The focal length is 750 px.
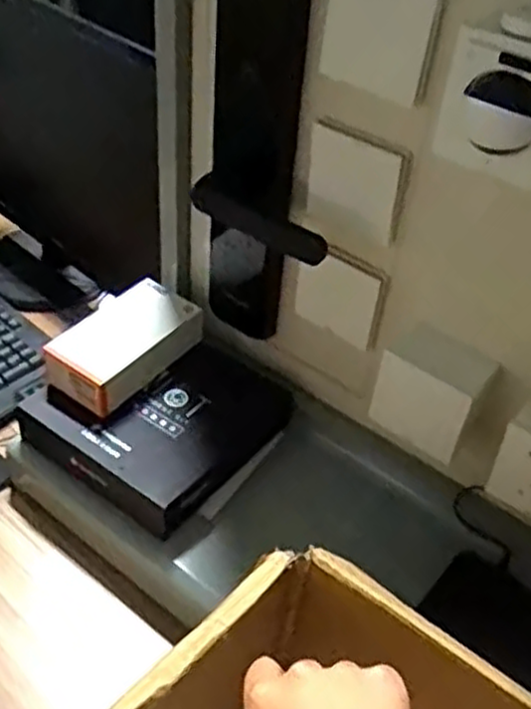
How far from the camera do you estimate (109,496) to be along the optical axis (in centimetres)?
75.1

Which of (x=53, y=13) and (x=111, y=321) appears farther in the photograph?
(x=53, y=13)

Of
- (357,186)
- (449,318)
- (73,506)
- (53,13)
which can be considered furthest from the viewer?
(53,13)

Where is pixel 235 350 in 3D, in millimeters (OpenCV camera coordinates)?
(-34, -5, 838)

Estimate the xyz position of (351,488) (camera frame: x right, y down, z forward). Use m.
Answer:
(0.096, 0.150, 0.840)

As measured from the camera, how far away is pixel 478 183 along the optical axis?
640 mm

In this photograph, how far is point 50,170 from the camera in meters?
1.386

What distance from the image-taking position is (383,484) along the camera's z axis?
83.6 cm

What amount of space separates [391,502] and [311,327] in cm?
22.1

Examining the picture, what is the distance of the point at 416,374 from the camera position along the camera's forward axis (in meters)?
0.644

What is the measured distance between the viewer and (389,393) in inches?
26.14

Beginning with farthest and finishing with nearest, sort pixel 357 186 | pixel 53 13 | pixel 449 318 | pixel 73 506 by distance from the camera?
pixel 53 13 → pixel 73 506 → pixel 449 318 → pixel 357 186

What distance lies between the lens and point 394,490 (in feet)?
2.734

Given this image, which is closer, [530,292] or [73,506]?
[530,292]

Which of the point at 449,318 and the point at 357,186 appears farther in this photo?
the point at 449,318

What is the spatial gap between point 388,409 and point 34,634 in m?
0.421

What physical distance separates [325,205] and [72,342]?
29.8cm

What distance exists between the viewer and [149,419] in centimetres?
76.7

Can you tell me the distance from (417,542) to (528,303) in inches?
11.57

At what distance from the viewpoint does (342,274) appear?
0.709 m

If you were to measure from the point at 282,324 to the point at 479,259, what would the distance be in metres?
0.222

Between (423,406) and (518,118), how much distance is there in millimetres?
264

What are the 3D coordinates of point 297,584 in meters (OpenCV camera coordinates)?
(0.022, 0.155, 0.509)
